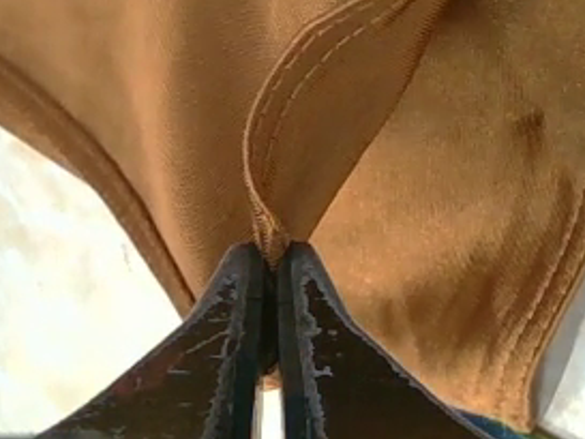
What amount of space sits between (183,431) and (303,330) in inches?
1.14

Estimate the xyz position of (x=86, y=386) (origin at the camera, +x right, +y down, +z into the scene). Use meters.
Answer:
(-0.072, 0.058, 0.331)

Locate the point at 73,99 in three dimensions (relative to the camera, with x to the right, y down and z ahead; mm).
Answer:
(-62, -34, 263)

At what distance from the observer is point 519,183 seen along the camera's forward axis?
176 millimetres

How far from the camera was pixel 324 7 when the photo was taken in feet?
0.61

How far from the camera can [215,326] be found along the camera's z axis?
10.6cm

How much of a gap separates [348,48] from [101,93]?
0.365ft

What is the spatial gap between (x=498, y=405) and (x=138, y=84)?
117 millimetres

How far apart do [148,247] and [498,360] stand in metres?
0.10

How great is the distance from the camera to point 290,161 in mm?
163

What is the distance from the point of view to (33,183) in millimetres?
300

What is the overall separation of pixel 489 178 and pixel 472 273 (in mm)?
21

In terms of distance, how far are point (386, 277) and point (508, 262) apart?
0.03 metres

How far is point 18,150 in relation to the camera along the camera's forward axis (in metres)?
0.30

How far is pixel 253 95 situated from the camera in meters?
0.21

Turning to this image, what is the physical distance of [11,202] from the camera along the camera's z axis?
0.32 metres

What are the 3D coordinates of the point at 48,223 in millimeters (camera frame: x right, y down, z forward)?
(-80, 1, 304)

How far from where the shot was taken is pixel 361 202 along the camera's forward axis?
0.20 meters
